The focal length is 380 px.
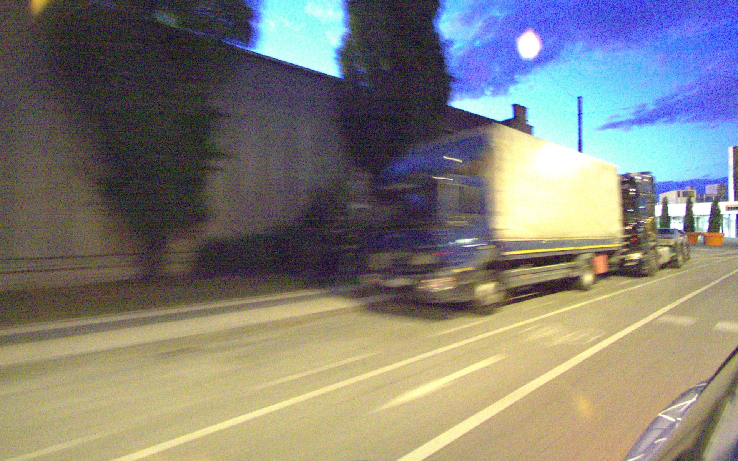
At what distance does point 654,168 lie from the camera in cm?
1429

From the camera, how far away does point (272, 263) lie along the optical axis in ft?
44.5

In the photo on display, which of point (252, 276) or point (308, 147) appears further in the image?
point (308, 147)

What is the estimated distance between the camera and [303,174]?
51.3 feet

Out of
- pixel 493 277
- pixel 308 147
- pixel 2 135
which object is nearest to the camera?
pixel 493 277

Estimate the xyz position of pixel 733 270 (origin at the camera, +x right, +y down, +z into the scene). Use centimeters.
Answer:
(1389, 160, 1433)

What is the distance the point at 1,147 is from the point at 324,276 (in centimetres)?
926

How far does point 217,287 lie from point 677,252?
18.2 m

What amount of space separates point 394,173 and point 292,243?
6271 millimetres

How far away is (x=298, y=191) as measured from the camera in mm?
15498

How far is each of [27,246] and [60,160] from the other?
2.39 metres

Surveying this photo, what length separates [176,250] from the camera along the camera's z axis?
495 inches

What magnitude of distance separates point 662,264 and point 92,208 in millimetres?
19438

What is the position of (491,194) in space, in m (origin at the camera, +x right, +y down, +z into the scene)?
(2.52, -0.61, 7.57)

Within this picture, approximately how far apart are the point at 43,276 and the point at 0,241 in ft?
4.15

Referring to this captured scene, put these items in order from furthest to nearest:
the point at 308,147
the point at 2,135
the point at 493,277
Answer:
the point at 308,147 > the point at 2,135 > the point at 493,277

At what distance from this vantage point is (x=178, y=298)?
8.75 meters

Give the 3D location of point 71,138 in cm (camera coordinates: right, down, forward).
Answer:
(-833, -240, 1088)

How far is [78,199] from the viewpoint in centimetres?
1093

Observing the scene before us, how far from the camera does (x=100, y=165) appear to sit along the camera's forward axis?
11264 millimetres

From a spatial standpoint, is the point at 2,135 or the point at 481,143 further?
the point at 2,135

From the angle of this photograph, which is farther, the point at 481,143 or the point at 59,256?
the point at 59,256

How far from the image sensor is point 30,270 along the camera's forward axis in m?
10.3
